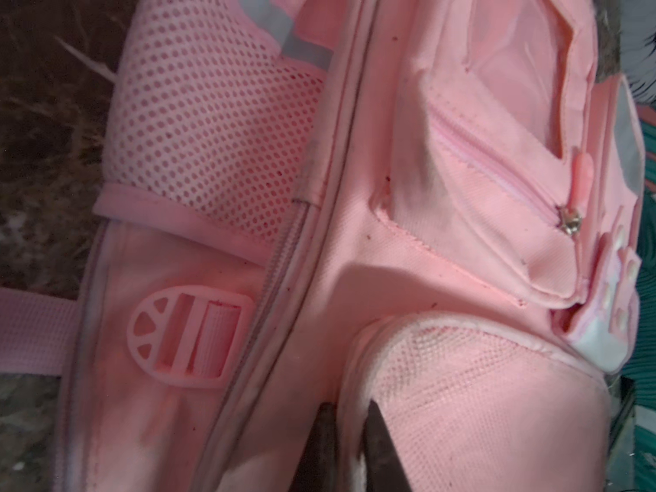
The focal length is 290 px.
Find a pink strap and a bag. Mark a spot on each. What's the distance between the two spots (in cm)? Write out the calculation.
Pink strap: at (7, 331), depth: about 9.7 cm
Bag: at (370, 197), depth: about 9.4 cm
Difference in the image plane: about 12.7 cm
Depth difference = 9.7 - 9.4 = 0.3 cm
Total distance = sqrt(difference in the image plane^2 + depth difference^2) = sqrt(12.7^2 + 0.3^2) = 12.7 cm
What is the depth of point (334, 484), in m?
0.07
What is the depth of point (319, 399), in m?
0.09
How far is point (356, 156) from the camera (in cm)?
9.1
